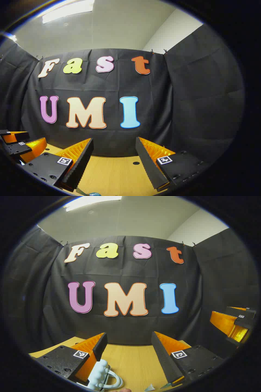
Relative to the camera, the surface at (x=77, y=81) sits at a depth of 721 millimetres.
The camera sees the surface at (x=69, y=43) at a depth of 1564 millimetres.
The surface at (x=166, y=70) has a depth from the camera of 990 millimetres.
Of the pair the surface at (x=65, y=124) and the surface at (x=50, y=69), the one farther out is the surface at (x=50, y=69).
